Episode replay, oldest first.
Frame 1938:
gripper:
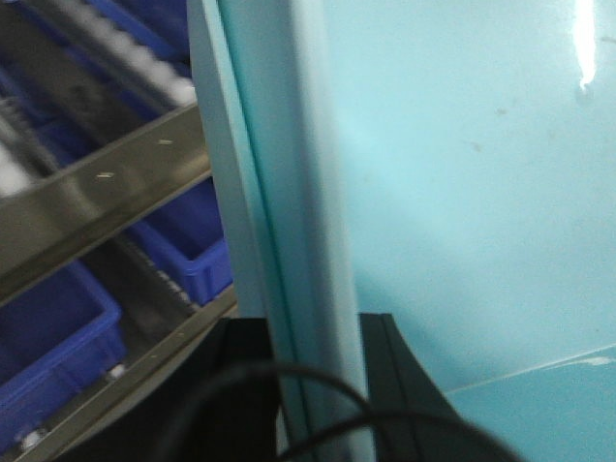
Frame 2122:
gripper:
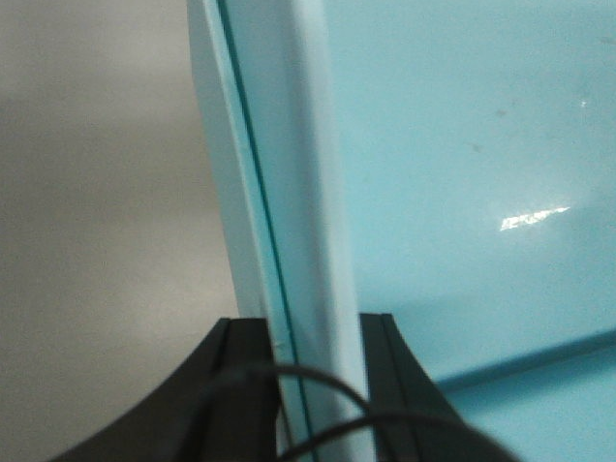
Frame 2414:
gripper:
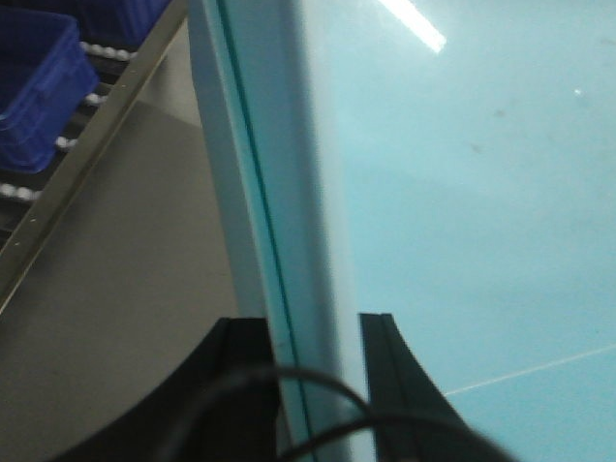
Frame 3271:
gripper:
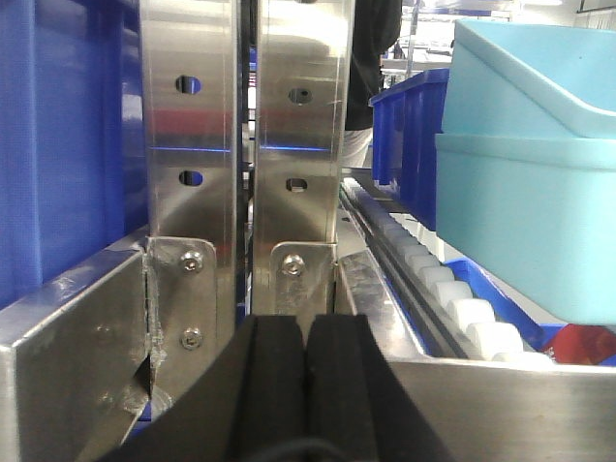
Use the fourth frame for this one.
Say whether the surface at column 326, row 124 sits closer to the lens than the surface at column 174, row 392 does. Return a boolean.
True
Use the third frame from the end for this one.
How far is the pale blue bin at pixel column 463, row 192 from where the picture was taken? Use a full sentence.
The camera's distance to the pale blue bin at pixel column 463, row 192 comes out to 165 millimeters.
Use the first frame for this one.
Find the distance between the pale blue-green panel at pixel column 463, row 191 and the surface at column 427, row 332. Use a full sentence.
A straight line from the pale blue-green panel at pixel column 463, row 191 to the surface at column 427, row 332 would be 55 millimeters long.
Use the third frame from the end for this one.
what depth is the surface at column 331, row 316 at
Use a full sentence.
The photo places the surface at column 331, row 316 at a depth of 74 millimeters.
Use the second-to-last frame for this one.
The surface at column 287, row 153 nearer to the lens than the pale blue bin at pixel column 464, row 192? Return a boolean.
True
